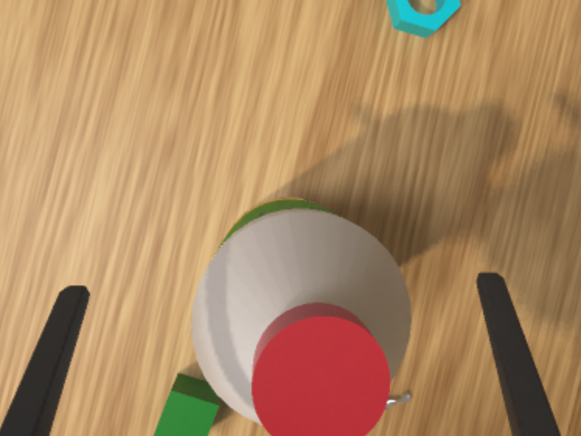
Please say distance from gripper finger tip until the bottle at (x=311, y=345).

That's about 0.7 inches.

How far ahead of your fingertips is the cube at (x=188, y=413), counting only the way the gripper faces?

That'd be 1.3 inches.

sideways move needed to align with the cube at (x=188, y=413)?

2.2 inches to the left or so.

